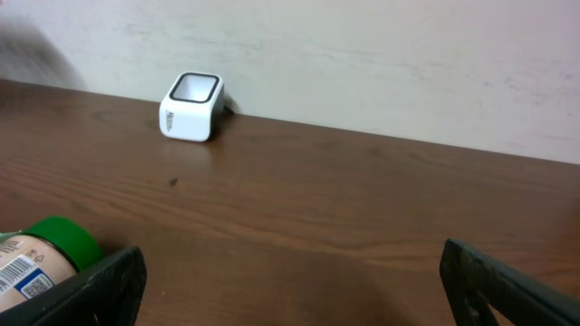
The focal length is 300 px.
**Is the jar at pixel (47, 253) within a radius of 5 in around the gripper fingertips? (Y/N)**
N

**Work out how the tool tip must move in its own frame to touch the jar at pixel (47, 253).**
left 6.9 in / down 3.0 in / forward 3.6 in

